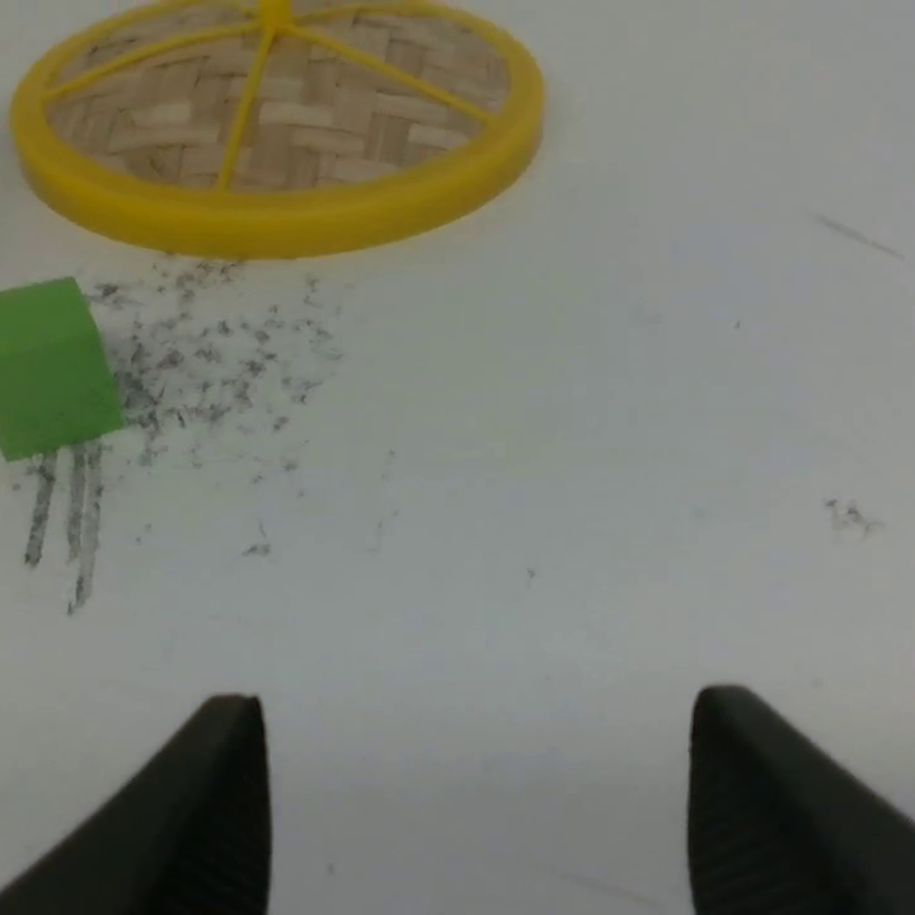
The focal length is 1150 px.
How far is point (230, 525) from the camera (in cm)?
31.7
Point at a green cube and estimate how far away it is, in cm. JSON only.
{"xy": [33, 345], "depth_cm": 32.3}
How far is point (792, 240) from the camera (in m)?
0.423
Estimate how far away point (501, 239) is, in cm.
42.7
